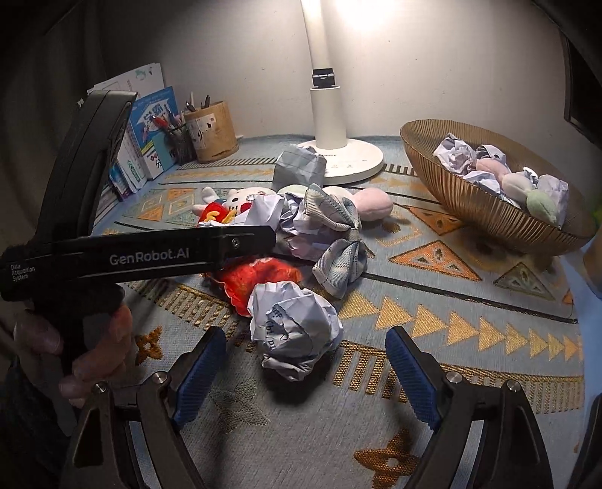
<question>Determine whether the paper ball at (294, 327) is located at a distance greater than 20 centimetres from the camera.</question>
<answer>No.</answer>
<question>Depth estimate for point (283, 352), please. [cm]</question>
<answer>10.9 centimetres.</answer>
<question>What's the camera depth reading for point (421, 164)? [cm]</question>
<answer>17.1 centimetres.</answer>
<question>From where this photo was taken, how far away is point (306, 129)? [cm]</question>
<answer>39.2 centimetres.</answer>
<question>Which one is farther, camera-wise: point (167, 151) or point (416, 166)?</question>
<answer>Point (167, 151).</answer>
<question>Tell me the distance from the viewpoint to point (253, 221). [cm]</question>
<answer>17.1 centimetres.</answer>
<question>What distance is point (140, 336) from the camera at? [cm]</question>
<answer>16.5 centimetres.</answer>
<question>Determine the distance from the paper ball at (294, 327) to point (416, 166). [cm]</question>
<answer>18.3 centimetres.</answer>
